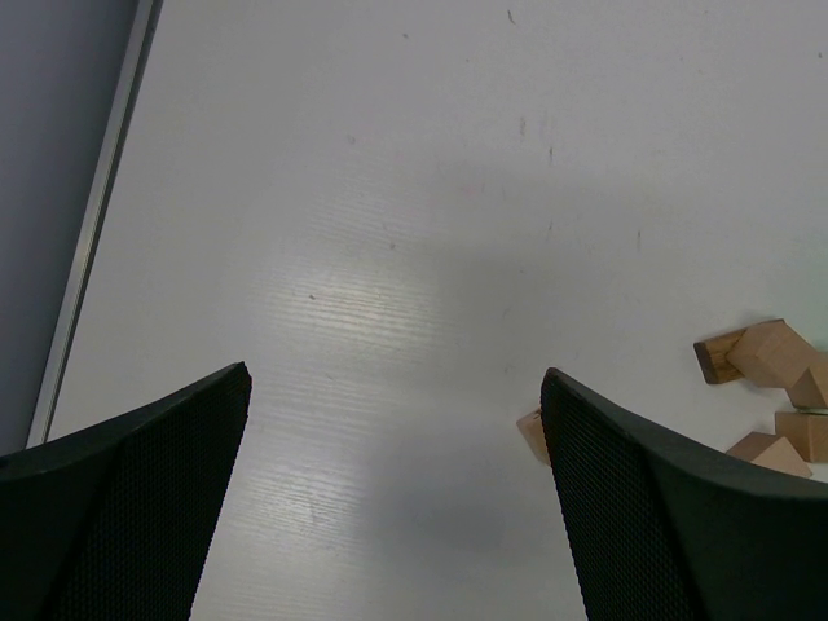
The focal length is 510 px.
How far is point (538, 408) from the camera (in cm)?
34.2
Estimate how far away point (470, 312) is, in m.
0.35
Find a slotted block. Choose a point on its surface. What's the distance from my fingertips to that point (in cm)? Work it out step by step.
Where the fingertips would meet: at (391, 374), depth ~ 14.9 cm
Slotted block: at (806, 430), depth ~ 31.9 cm
Ahead = object depth - fingertip depth = 31.9 - 14.9 = 17.0 cm
Right of the fingertips ~ 25.7 cm
Down from the fingertips ~ 5.7 cm
Distance = sqrt(ahead**2 + right**2 + down**2) = sqrt(17.0**2 + 25.7**2 + 5.7**2) = 31.3 cm
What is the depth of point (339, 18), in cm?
37.0
